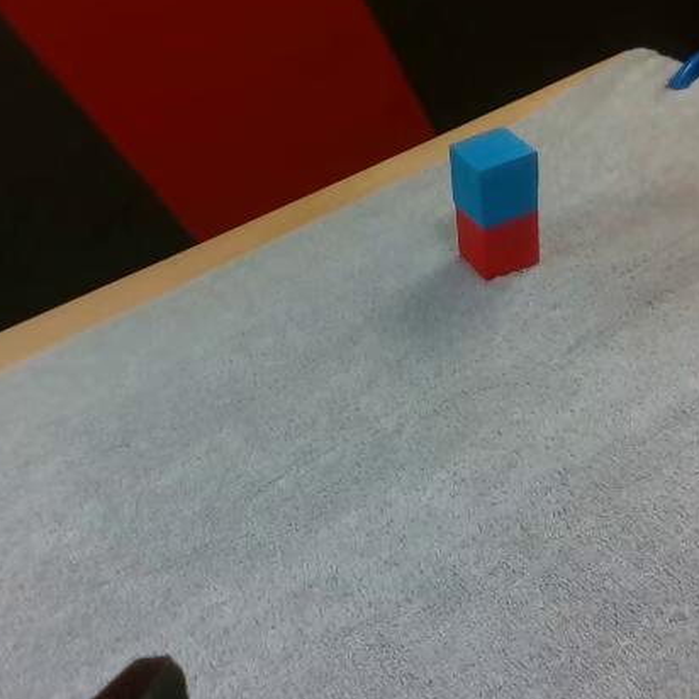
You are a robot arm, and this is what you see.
- Is the breadth of the small blue cube smaller than 110 millimeters?
(1) Yes
(2) No
- (1) Yes
- How much distance separates the camera from the small blue cube?
(1) 583 millimeters
(2) 1379 millimeters
(3) 2119 millimeters
(4) 897 millimeters
- (1) 583 millimeters
